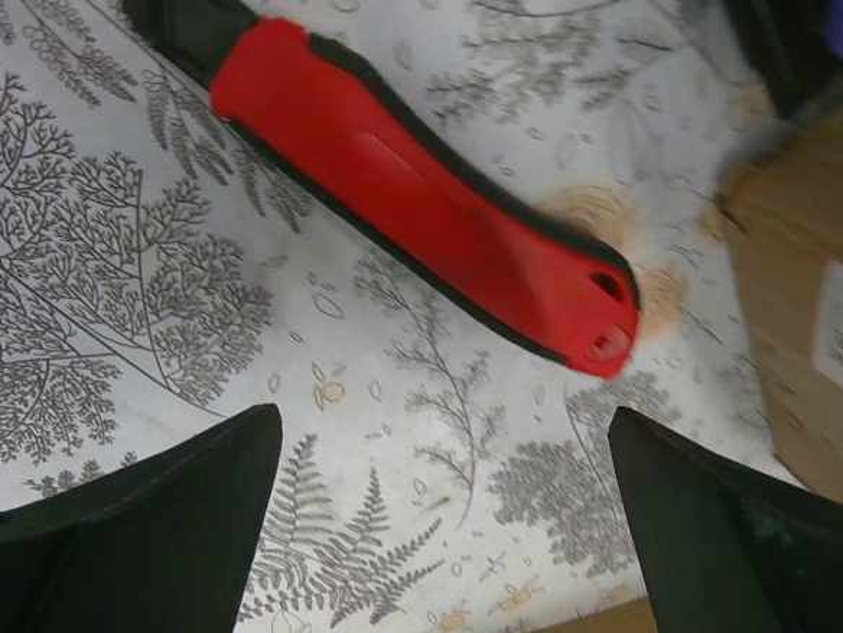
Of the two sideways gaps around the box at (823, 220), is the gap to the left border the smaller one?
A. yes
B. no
B
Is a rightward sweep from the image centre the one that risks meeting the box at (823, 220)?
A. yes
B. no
A
